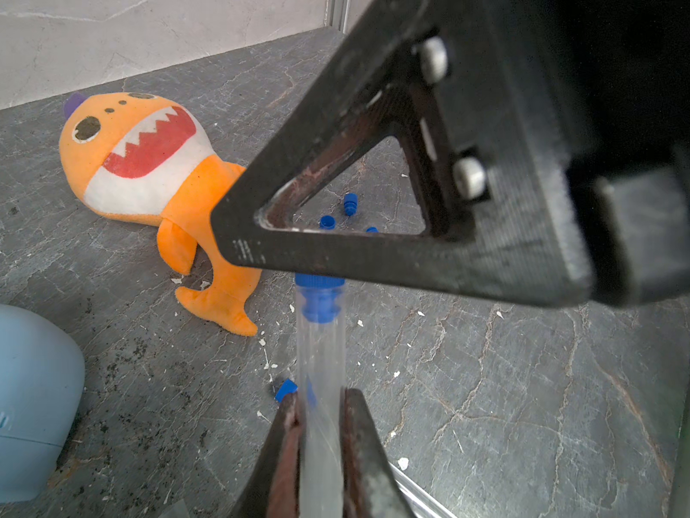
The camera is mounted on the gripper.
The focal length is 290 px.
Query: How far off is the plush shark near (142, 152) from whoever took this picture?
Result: 0.211 metres.
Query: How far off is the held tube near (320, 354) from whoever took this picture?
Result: 0.086 metres.
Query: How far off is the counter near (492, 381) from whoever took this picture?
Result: 0.258 metres.
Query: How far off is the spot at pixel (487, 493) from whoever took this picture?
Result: 0.215 metres.
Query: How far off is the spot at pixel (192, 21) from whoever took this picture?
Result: 0.434 metres.
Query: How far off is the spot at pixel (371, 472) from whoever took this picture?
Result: 0.065 metres.
